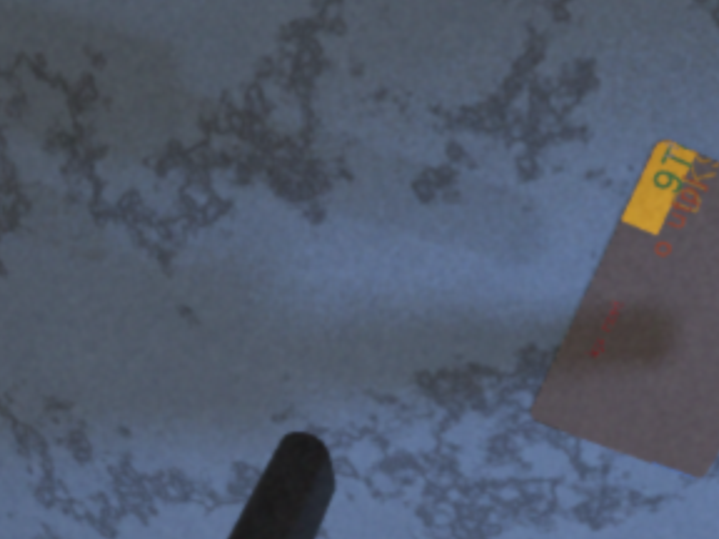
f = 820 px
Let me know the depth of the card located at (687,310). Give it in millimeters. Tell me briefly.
About 196 millimeters.
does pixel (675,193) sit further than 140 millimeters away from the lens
Yep
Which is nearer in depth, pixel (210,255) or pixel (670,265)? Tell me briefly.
Pixel (670,265), it seems.
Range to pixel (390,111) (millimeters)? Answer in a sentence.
The camera is 200 millimeters from pixel (390,111).
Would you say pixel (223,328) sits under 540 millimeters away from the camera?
Yep
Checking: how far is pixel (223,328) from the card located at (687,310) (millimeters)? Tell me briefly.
Approximately 130 millimeters.
